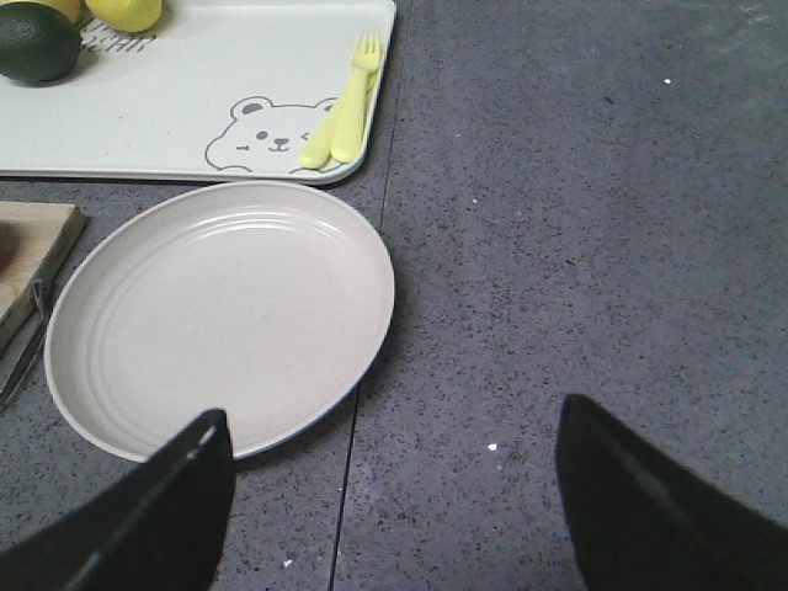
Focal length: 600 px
Is it false that the plate at (241,298) sits right of the photo's centre? Answer: Yes
Moving sideways at a steady speed, the plate at (241,298) would exit the picture quickest by heading which way, left or right? Answer: Left
